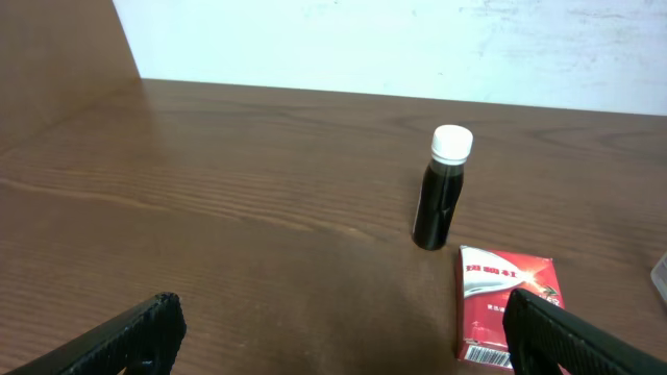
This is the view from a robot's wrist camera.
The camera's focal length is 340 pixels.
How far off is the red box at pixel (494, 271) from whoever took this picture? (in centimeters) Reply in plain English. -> The red box is at a depth of 25.7 centimetres.
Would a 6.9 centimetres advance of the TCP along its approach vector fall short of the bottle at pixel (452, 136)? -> Yes.
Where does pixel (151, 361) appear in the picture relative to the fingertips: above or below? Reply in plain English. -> In the picture, pixel (151, 361) is below the fingertips.
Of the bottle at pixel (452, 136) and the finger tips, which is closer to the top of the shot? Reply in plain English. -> The bottle at pixel (452, 136) is nearer the top of the shot than the finger tips.
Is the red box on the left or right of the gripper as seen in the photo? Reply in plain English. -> Relative to my fingers, the red box is on my right.
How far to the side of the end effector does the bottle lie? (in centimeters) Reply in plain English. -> The side-to-side move that centers the gripper on the bottle is 8.8 centimetres right.
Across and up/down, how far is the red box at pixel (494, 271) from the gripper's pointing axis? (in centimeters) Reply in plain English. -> To line the gripper up with the red box at pixel (494, 271) in its own frame, it should move 12.1 centimetres right and 9.8 centimetres down.
